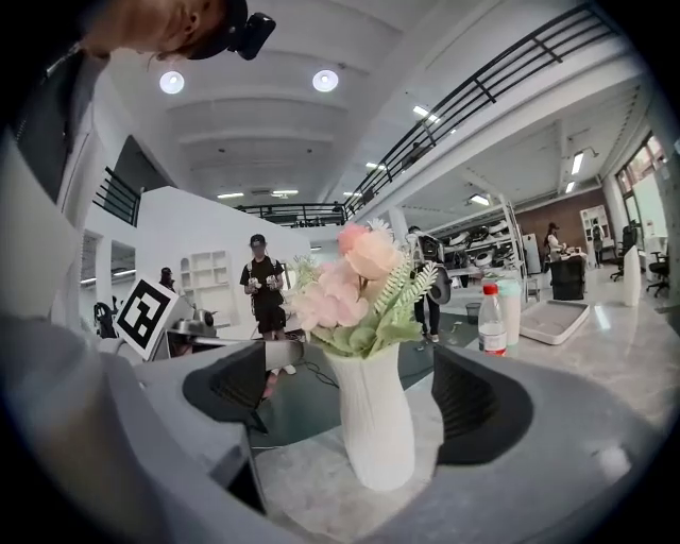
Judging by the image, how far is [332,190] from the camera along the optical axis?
7.064 metres

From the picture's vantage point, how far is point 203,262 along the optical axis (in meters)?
2.519

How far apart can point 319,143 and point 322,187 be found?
2.357 m

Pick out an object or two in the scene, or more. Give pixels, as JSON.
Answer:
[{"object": "white ribbed vase", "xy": [372, 420]}]

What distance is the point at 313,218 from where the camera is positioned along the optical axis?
5817 millimetres

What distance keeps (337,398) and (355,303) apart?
1.570 meters

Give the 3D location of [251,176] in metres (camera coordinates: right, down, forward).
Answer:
(-4.160, -4.059, 6.109)

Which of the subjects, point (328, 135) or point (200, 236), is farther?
point (328, 135)

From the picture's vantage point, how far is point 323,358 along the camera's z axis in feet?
6.661

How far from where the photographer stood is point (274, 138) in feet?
15.296

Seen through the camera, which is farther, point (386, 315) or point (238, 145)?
point (238, 145)

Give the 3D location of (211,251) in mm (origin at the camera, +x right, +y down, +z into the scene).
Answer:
(-2576, -310, 2628)

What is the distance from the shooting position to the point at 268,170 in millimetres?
6045

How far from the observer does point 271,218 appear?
5.028m

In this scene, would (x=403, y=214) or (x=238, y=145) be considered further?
(x=238, y=145)

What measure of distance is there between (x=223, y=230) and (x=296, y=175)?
17.702 feet

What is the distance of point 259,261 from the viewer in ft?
5.658

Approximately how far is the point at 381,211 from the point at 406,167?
122.4 centimetres
